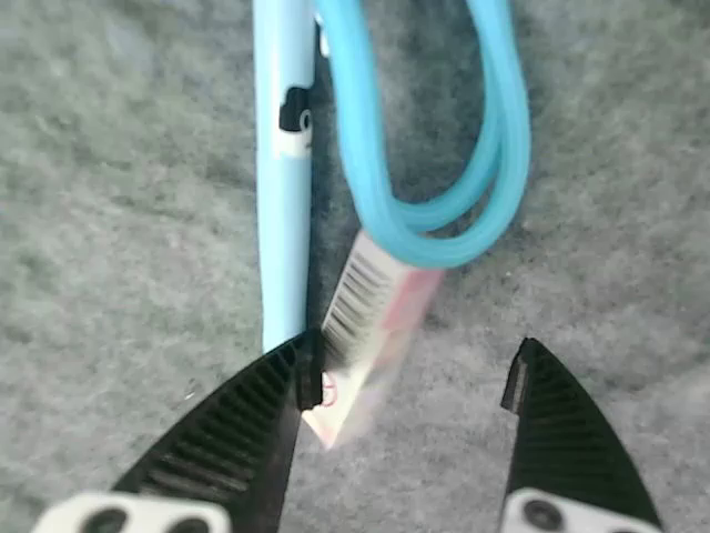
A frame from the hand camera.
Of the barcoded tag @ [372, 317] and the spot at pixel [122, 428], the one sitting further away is the spot at pixel [122, 428].
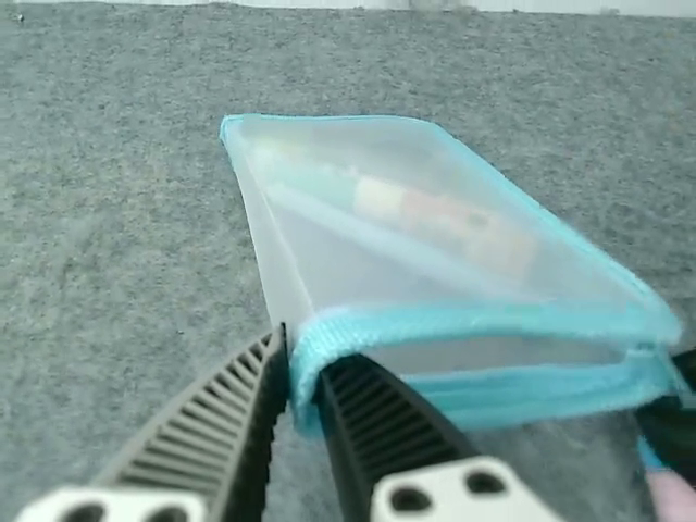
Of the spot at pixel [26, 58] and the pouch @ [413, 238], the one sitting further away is the spot at pixel [26, 58].
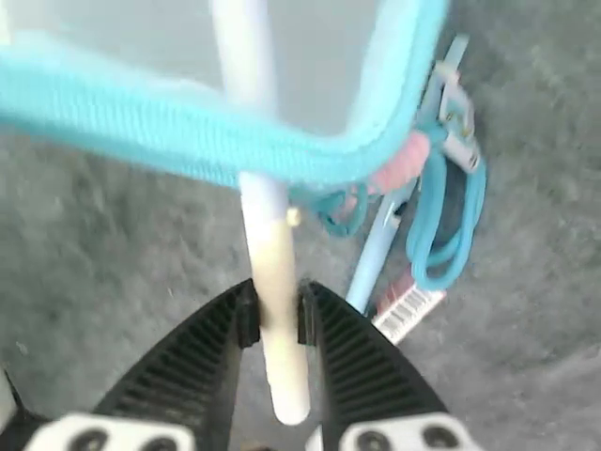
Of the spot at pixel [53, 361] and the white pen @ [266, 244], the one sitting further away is the spot at pixel [53, 361].
